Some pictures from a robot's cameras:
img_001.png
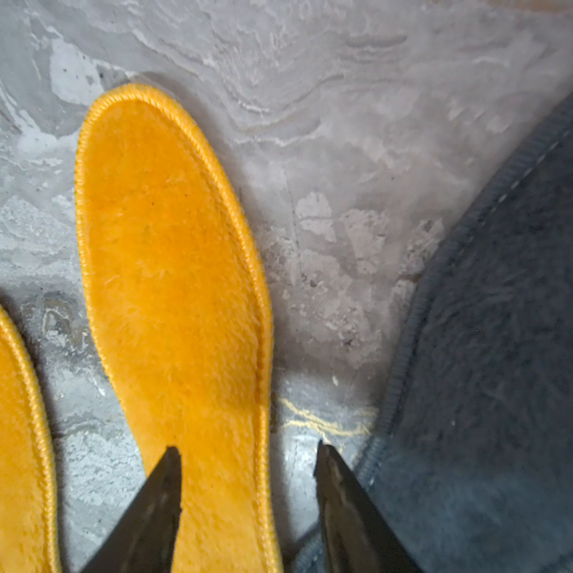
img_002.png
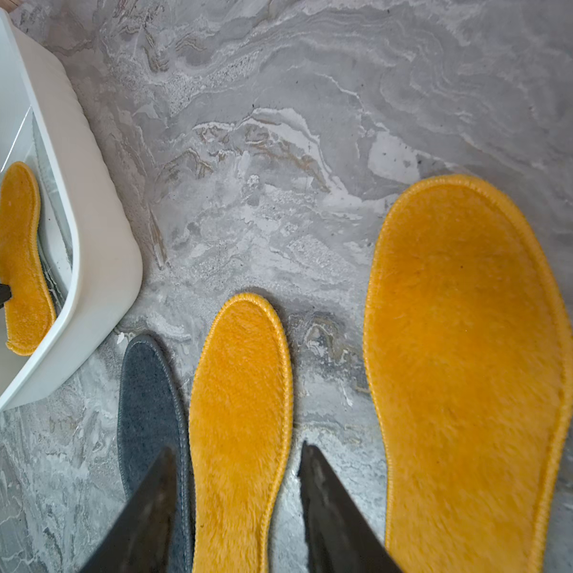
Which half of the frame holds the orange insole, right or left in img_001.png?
Left.
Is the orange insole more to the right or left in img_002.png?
Right.
